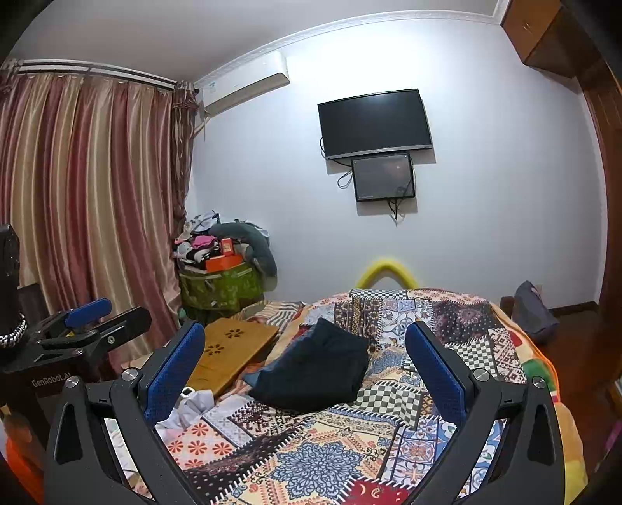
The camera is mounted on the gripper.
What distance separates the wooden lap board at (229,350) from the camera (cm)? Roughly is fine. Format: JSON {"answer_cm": 83}
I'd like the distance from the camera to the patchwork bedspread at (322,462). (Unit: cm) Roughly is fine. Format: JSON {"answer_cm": 26}
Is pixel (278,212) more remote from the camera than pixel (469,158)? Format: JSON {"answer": true}
